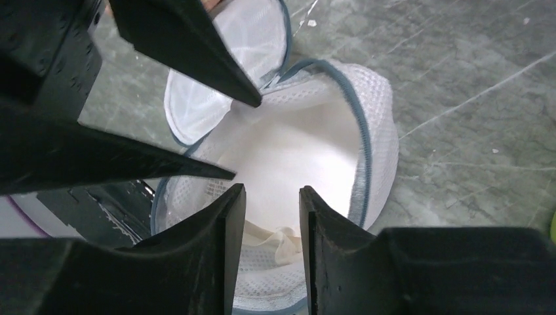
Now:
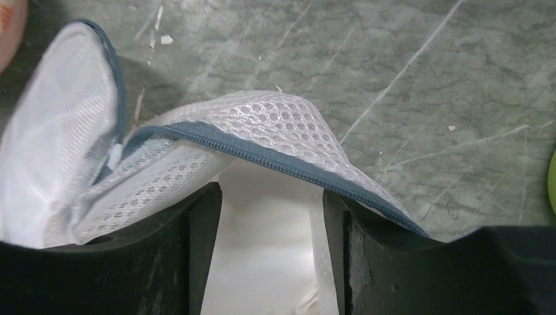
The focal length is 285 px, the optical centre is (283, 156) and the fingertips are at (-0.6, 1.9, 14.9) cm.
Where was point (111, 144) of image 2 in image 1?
[274, 76]
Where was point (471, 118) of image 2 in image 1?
[513, 149]
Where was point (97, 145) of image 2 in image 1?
[267, 74]
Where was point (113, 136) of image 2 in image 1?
[276, 72]
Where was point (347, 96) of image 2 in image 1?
[425, 102]
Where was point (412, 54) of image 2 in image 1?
[486, 88]
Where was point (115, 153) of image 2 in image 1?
[275, 80]
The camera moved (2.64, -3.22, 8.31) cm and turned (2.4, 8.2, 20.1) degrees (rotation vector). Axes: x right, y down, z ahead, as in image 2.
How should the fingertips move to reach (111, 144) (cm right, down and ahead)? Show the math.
Same point in image 1: (274, 76)
Lens distortion: small
With the camera's turn undone = (274, 76) rotated by (-2.4, -8.2, -20.1) degrees = (208, 102)
Parallax in x = 208 - 111 = 97 px
Pixels from centre = 208 - 283 = -75 px
Depth = (focal length × move right - pixels from centre × move ahead) / parallax = (285 × 2.64 - (-75) × 8.31) / 97 = (752.4 - (-623.25)) / 97 = 1375.65 / 97 = 14.2 cm
Right of the camera = (x - centre x) × depth / focal length = (111 - 283) × 14.2 / 285 = -8.6 cm
Down from the camera = (y - centre y) × depth / focal length = (144 - 156) × 14.2 / 285 = -0.6 cm
From the fingertips = (right, down, depth) - fingertips = (-8.6, -0.6, 14.2) - (-0.6, 1.9, 14.9) = (-8.0, -2.5, -0.7) cm
Between the fingers? no
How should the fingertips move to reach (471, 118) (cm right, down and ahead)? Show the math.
Same point in image 1: (513, 149)
Lens distortion: small
With the camera's turn undone = (513, 149) rotated by (-2.4, -8.2, -20.1) degrees = (440, 97)
Parallax in x = 440 - 471 = -31 px
Pixels from centre = 440 - 283 = 157 px
Depth = (focal length × move right - pixels from centre × move ahead) / parallax = (285 × 2.64 - 157 × 8.31) / (-31) = (752.4 - 1304.67) / (-31) = -552.27 / (-31) = 17.8 cm
Right of the camera = (x - centre x) × depth / focal length = (471 - 283) × 17.8 / 285 = 11.7 cm
Down from the camera = (y - centre y) × depth / focal length = (118 - 156) × 17.8 / 285 = -2.4 cm
From the fingertips = (right, down, depth) - fingertips = (11.7, -2.4, 17.8) - (-0.6, 1.9, 14.9) = (12.3, -4.3, 2.9) cm
Between the fingers? no
